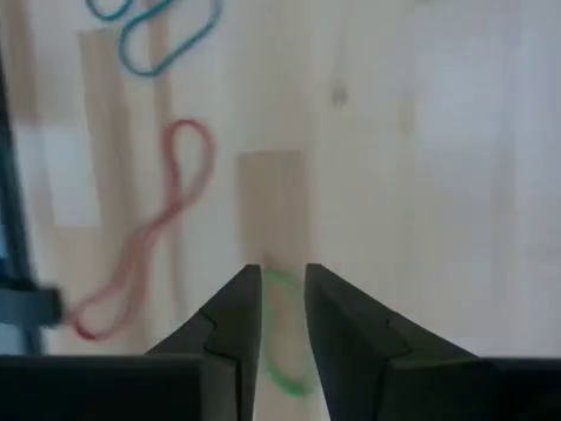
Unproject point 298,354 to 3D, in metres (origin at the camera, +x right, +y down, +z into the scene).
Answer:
(0.010, 0.081, 0.217)

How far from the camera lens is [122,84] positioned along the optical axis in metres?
0.21

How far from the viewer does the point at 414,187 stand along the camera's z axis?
0.20 metres

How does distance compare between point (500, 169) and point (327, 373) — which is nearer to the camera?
point (327, 373)

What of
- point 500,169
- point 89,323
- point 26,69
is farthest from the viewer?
point 89,323

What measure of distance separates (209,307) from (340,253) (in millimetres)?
136

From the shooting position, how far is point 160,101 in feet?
0.67

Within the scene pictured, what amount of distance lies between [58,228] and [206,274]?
9.9 cm

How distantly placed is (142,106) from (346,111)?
110 millimetres

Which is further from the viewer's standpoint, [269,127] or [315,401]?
[315,401]

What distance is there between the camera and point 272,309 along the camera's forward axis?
0.705 feet

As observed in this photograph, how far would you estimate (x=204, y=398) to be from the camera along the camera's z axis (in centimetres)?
3.6

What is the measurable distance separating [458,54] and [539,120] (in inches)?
1.85

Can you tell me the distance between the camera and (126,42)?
0.20m

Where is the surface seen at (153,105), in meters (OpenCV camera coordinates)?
(-0.070, -0.058, 0.206)

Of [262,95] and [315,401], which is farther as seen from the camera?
[315,401]

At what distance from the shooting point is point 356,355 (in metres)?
0.07

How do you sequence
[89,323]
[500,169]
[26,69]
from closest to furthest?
1. [500,169]
2. [26,69]
3. [89,323]

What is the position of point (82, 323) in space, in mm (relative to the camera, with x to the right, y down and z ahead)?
(-127, 73, 234)

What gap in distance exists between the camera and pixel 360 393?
70mm

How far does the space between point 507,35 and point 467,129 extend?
1.69 inches

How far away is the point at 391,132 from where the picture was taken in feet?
0.63

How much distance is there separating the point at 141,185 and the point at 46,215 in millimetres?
69
